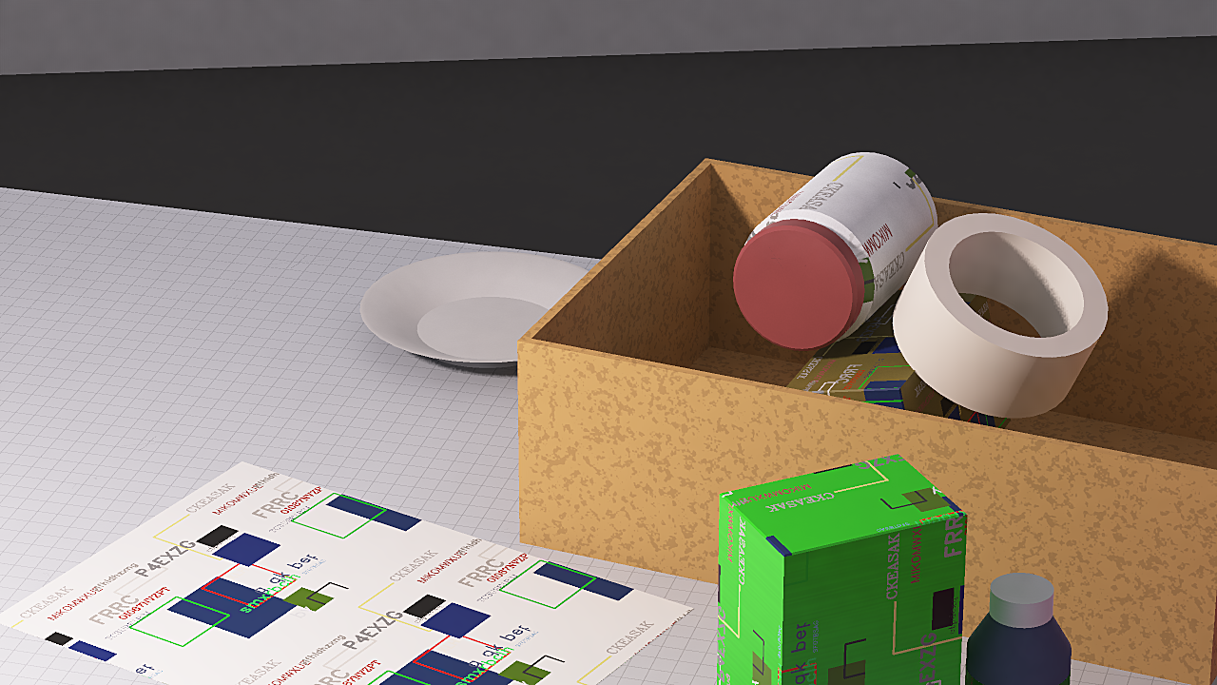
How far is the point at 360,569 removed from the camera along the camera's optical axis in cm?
214.1

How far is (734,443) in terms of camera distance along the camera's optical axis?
6.846ft

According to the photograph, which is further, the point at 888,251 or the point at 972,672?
the point at 888,251

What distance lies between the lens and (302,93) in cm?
458.9

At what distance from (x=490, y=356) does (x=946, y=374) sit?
34.4cm

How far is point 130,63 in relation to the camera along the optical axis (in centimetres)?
464.6

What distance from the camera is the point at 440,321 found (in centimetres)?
240.3

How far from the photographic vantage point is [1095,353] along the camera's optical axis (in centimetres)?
227.2

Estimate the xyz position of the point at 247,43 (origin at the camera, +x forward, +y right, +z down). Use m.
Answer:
(4.648, -0.414, -0.343)

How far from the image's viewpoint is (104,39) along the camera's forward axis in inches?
182.32

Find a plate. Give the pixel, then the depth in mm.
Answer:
(467, 304), 2422 mm

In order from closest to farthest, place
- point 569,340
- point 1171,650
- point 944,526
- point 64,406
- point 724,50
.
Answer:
point 944,526, point 1171,650, point 569,340, point 64,406, point 724,50

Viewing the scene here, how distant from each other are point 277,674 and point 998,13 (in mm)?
2792

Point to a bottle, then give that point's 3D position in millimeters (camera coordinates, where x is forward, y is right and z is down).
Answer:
[1018, 636], at (1905, 193, 138)

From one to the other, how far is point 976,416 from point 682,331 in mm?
203

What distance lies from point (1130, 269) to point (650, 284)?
0.875 ft

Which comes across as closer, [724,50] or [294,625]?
[294,625]

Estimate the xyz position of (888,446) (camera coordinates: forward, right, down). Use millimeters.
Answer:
(2050, 142, 53)

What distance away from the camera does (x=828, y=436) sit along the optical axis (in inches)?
81.17
